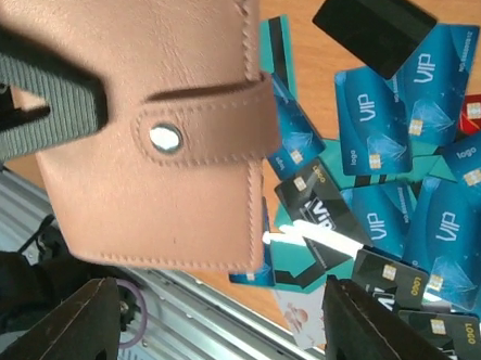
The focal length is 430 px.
the blue card at pixel <375, 141> measured length ... 0.084 m
the blue card at pixel <375, 141> width (real) ... 0.051 m
the black card at pixel <379, 25>–the blue card at pixel <375, 141> distance ... 0.090 m
